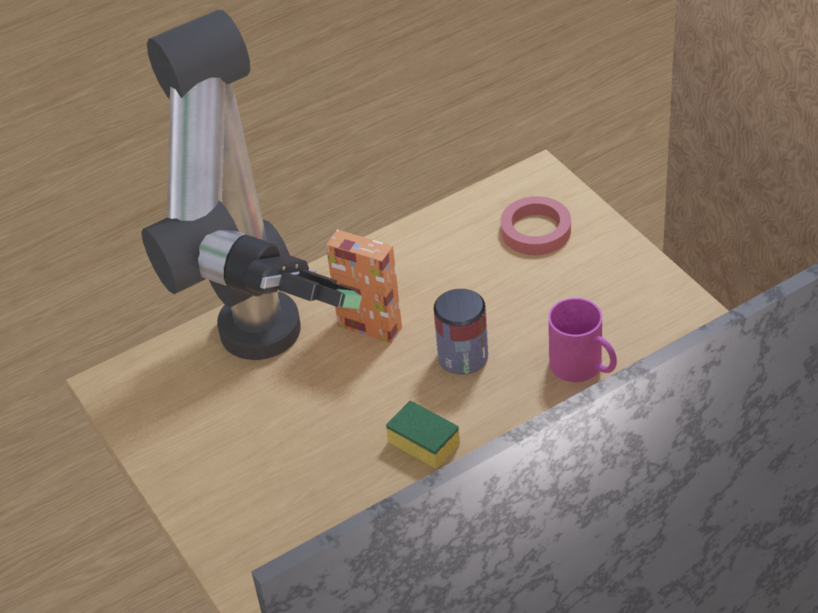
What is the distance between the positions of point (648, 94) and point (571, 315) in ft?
6.68

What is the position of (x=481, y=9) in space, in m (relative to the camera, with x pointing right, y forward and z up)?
(0.203, 4.572, 0.834)

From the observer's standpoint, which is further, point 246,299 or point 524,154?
point 524,154

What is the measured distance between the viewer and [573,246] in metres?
2.53

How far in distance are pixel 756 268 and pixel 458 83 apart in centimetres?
169.0

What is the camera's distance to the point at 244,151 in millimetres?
2197

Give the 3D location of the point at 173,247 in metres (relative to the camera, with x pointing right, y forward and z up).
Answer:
(-0.296, 2.049, 0.075)

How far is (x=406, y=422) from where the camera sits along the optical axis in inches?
88.61

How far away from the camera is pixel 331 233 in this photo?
3.97 metres

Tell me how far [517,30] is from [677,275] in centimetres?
215.1

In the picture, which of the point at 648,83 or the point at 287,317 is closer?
the point at 287,317

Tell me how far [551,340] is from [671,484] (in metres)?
0.33

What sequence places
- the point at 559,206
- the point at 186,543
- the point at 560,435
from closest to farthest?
the point at 560,435
the point at 186,543
the point at 559,206

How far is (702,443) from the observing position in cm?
204.3

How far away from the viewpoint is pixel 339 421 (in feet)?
7.58

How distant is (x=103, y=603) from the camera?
325.4 cm

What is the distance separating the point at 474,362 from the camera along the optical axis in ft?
7.67
